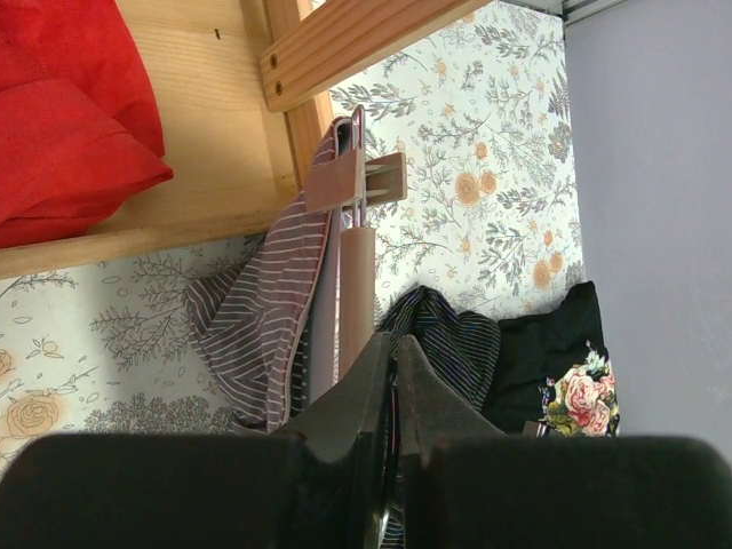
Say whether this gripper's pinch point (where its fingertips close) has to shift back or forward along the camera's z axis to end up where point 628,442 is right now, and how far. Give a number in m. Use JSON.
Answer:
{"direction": "back", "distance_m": 0.116}

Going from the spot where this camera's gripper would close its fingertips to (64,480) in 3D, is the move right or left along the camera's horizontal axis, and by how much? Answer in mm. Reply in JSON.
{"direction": "left", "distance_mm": 28}

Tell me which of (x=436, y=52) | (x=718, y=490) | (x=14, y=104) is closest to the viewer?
(x=718, y=490)

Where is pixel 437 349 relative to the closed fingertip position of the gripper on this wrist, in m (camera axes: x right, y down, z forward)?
(0.070, 0.061, 0.385)

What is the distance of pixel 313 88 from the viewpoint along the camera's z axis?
14.54 inches

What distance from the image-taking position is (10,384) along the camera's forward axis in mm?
323

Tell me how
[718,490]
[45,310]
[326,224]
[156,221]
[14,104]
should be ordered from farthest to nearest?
[156,221] > [45,310] > [14,104] > [326,224] > [718,490]

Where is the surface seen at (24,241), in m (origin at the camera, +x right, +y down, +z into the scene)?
(-0.200, -0.019, 0.302)

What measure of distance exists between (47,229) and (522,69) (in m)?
0.577

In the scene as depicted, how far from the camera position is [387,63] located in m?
0.504

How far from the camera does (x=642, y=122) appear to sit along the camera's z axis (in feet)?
2.269

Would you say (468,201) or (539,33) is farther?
(539,33)

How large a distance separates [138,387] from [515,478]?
1.261ft

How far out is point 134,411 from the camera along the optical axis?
36.5 cm

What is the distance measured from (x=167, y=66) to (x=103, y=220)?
0.420ft

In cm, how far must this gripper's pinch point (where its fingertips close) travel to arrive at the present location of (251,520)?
11.9

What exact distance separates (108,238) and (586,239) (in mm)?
702

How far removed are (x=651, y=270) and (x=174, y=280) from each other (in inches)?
26.20

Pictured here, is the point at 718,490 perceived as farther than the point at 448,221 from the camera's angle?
No

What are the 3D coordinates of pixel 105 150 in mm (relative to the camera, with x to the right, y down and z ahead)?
(-158, -76, 311)

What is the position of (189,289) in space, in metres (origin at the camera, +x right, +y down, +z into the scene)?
(-0.135, 0.012, 0.388)

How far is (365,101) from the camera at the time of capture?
1.602ft

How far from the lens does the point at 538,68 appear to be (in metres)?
0.664

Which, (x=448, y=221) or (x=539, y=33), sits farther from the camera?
(x=539, y=33)

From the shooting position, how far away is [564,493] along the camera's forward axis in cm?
3.1

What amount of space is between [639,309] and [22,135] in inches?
30.58

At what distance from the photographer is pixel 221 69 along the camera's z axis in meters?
0.398
